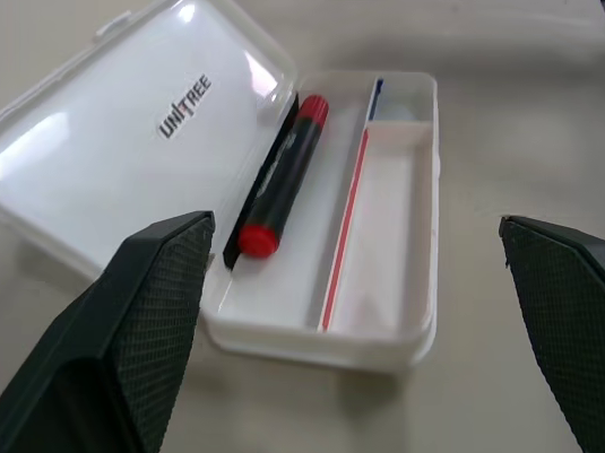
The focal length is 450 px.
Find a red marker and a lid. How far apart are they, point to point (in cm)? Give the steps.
Red marker: pixel (259, 235), depth ~ 19.0 cm
Lid: pixel (154, 128), depth ~ 18.9 cm
Gap across the image ~ 6.4 cm
Depth gap = 19.0 - 18.9 = 0.1 cm
Total distance = sqrt(gap across the image**2 + depth gap**2) = sqrt(6.4**2 + 0.1**2) = 6.4 cm
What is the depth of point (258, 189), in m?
0.218
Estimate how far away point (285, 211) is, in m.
0.204
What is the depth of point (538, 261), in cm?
8.7
